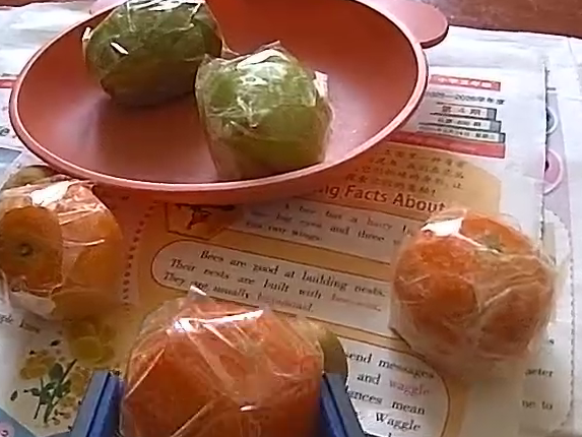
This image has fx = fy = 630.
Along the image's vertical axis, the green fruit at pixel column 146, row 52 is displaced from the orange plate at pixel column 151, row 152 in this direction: up.
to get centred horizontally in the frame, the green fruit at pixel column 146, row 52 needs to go right.
